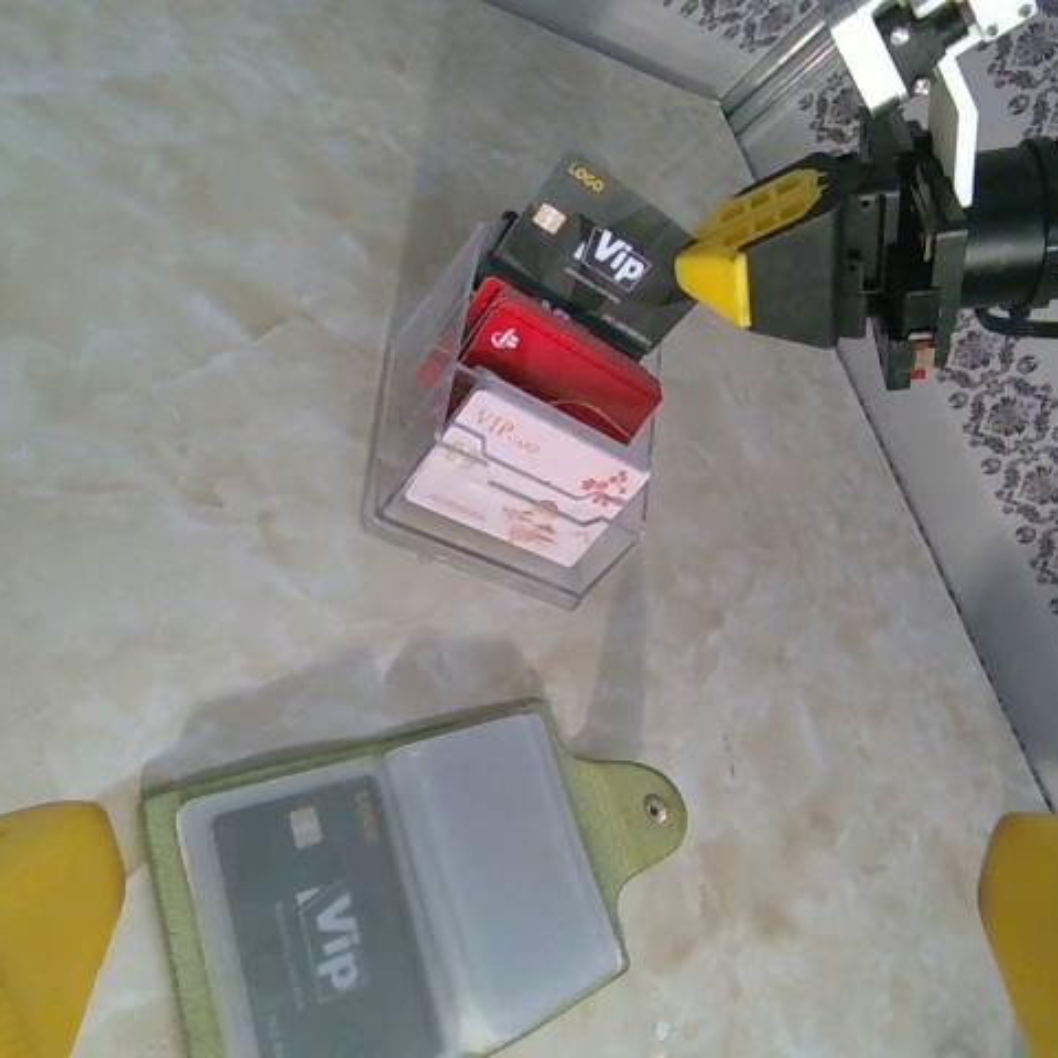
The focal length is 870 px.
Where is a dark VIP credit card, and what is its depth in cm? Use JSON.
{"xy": [320, 913], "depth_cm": 25.1}
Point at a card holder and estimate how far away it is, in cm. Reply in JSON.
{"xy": [492, 483], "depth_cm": 33.9}
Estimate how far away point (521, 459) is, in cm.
33.6
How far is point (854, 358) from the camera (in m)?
0.752
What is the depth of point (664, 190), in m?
0.604
